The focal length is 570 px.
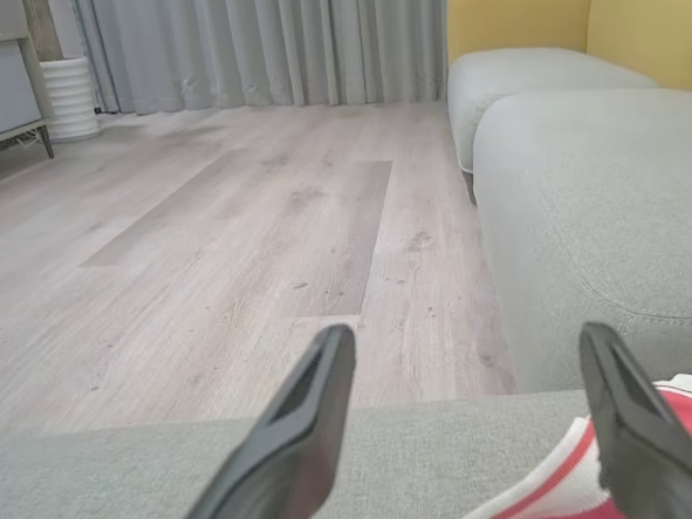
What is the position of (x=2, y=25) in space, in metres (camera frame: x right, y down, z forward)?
(-1.503, -1.038, 2.909)

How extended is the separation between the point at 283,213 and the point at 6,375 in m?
0.844

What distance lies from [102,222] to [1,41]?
105.3 cm

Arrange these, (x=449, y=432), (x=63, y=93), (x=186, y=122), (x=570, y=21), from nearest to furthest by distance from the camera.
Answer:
(x=449, y=432)
(x=570, y=21)
(x=63, y=93)
(x=186, y=122)

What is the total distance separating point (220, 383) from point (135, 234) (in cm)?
84.1

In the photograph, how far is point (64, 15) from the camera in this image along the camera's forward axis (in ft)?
10.996

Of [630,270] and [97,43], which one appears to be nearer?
[630,270]

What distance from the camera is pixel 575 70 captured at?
1.664 metres

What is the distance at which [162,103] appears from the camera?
3.600 metres

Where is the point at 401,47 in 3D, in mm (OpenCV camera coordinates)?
(320, -1199, 3324)

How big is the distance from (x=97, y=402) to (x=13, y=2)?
99.45 inches

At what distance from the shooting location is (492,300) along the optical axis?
45.07 inches

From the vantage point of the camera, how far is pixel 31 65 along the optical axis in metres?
2.567

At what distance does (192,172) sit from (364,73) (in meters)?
1.498

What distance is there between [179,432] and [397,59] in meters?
3.289

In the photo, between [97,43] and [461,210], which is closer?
[461,210]

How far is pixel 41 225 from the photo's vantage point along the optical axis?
1864 mm

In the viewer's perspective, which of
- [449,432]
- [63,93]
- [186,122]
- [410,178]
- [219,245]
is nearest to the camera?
[449,432]

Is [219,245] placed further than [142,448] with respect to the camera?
Yes

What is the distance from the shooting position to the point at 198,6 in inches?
133.10

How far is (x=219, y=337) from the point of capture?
1146 millimetres

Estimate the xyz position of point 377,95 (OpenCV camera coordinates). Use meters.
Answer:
(0.195, -0.955, 3.443)

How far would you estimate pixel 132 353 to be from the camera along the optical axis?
1.129 m
